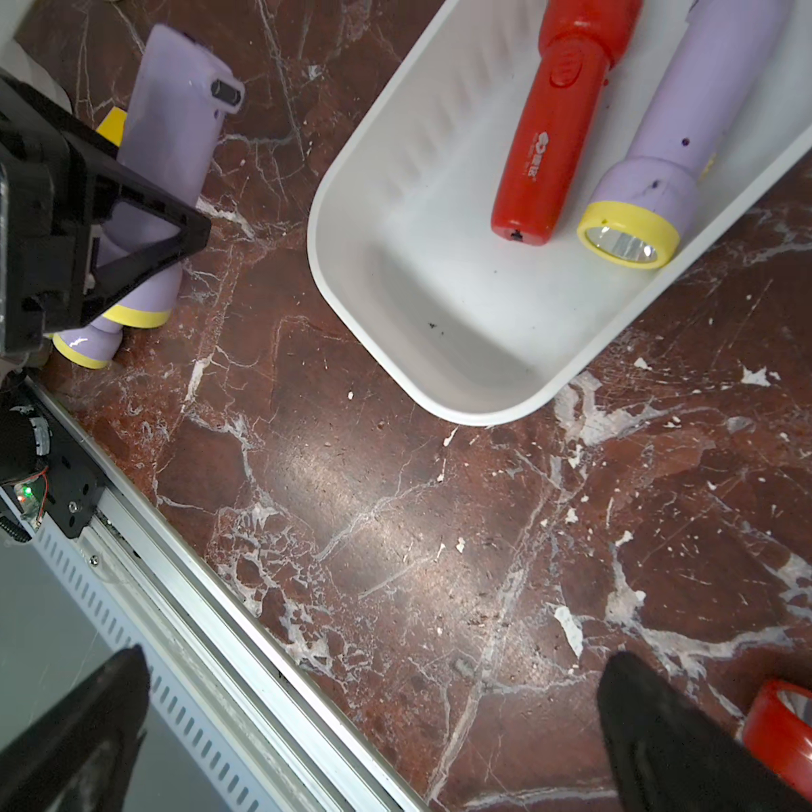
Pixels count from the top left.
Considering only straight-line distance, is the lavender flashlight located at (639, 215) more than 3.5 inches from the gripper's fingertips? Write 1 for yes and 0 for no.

1

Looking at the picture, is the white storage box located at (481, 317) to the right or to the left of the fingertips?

right

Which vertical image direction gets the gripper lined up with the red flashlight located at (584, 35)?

up

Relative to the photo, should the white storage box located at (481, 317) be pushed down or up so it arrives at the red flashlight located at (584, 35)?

up

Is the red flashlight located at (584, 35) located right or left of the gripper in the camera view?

right

